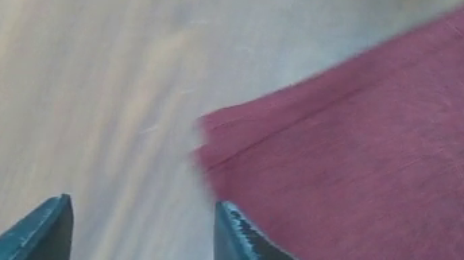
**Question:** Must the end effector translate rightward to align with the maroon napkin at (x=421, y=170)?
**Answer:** Yes.

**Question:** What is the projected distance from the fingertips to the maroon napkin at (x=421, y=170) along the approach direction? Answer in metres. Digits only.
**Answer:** 0.039

